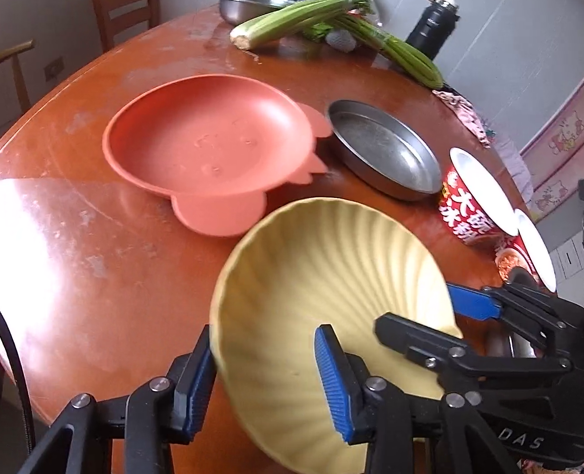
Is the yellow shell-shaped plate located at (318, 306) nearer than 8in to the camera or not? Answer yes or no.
Yes.

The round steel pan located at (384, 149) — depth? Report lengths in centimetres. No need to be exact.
28cm.

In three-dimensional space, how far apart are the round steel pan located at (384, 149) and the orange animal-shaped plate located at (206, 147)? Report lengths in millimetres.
189mm.

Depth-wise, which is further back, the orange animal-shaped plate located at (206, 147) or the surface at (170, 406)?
The orange animal-shaped plate located at (206, 147).

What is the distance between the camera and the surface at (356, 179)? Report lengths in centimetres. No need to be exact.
23cm.

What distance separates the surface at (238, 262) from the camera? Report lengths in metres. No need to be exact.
0.12m.

